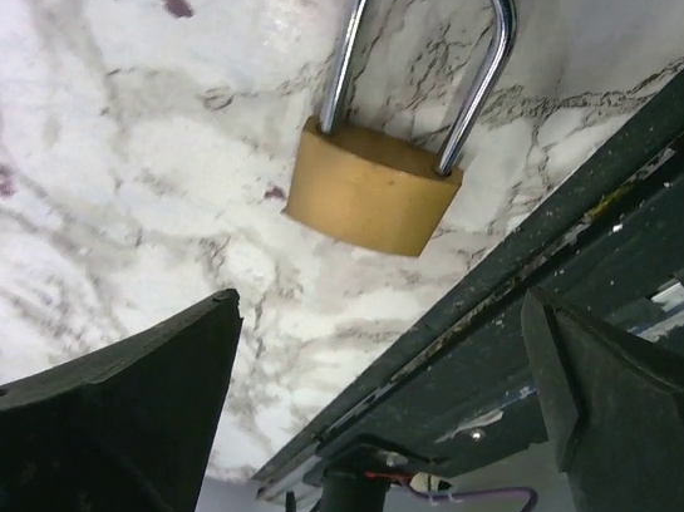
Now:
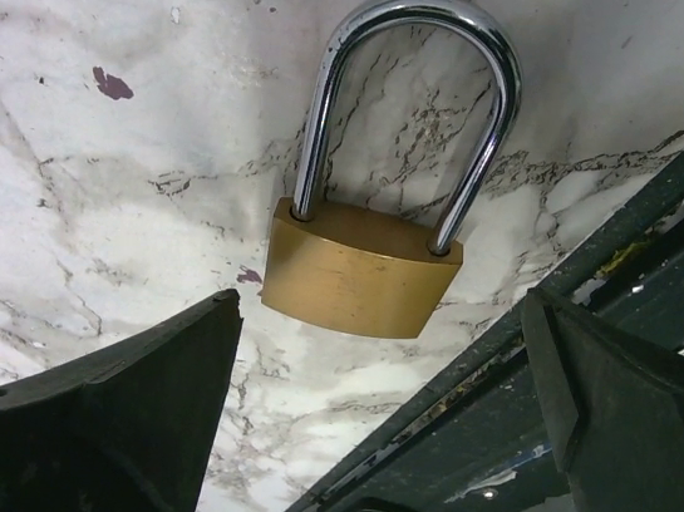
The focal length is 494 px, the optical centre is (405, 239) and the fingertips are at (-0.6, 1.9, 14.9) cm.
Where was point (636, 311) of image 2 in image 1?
[616, 251]
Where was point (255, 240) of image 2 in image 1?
[283, 157]
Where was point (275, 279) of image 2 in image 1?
[298, 191]
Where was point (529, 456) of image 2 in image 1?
[515, 396]
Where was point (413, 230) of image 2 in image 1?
[421, 153]
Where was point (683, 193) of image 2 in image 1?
[663, 143]
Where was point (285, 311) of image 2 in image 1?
[305, 221]
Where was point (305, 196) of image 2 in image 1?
[330, 113]
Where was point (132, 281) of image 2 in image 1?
[173, 192]
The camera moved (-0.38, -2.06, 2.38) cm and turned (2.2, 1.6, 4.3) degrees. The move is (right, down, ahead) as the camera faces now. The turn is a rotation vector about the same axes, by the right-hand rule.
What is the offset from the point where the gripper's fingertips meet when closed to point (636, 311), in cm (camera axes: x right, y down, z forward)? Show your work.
In image 1: (616, 251)
Lens distortion: small
Without the rotation = (616, 251) rotated by (-2.2, -1.6, -4.3) degrees = (601, 255)
Parallax in y = 255 - 311 = -56 px
Pixels from centre = 255 - 239 = 16 px
Depth = (focal length × move down - pixels from centre × move ahead) / parallax = (494 × (-2.06) - 16 × 2.38) / (-56) = (-1017.64 - 38.08) / (-56) = -1055.72 / (-56) = 18.9 cm
Right of the camera = (x - centre x) × depth / focal length = (636 - 405) × 18.9 / 494 = 8.8 cm
Down from the camera = (y - centre y) × depth / focal length = (311 - 239) × 18.9 / 494 = 2.8 cm
From the fingertips = (right, down, depth) - fingertips = (8.8, 2.8, 18.9) - (-0.6, 1.9, 14.9) = (9.4, 0.9, 4.0) cm
Between the fingers? no
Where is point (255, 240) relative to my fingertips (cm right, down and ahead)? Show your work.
In image 1: (283, 157)
Lens distortion: small
Without the rotation = (283, 157) rotated by (-2.2, -1.6, -4.3) degrees = (264, 186)
Parallax in y = 186 - 240 = -54 px
Pixels from centre = 186 - 239 = -53 px
Depth = (focal length × move down - pixels from centre × move ahead) / parallax = (494 × (-2.06) - (-53) × 2.38) / (-54) = (-1017.64 - (-126.14)) / (-54) = -891.5 / (-54) = 16.5 cm
Right of the camera = (x - centre x) × depth / focal length = (255 - 405) × 16.5 / 494 = -5.0 cm
Down from the camera = (y - centre y) × depth / focal length = (240 - 239) × 16.5 / 494 = 0.0 cm
From the fingertips = (right, down, depth) - fingertips = (-5.0, 0.0, 16.5) - (-0.6, 1.9, 14.9) = (-4.4, -1.9, 1.6) cm
Between the fingers? no
